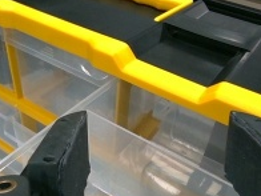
How far from the camera would you say the spot at pixel x=217, y=100 is?

16 cm.

What's the z-distance of the spot at pixel x=128, y=75 from the camera?

18 cm.

What's the range from the camera to the spot at pixel x=113, y=76?

19 cm.

Give me the depth of the spot at pixel x=124, y=187.

19 cm.

How much distance separates the camera from the spot at pixel x=136, y=61?

19 cm.

